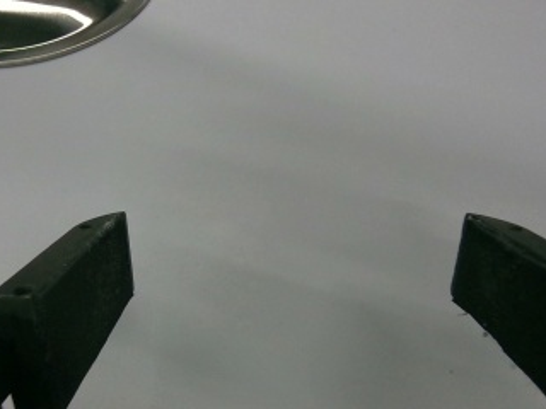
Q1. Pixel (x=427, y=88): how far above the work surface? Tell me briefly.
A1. It's 0 mm up.

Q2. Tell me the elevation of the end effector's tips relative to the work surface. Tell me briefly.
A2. The tips are 16 mm up.

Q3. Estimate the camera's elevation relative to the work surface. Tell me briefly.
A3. It's 117 mm up.

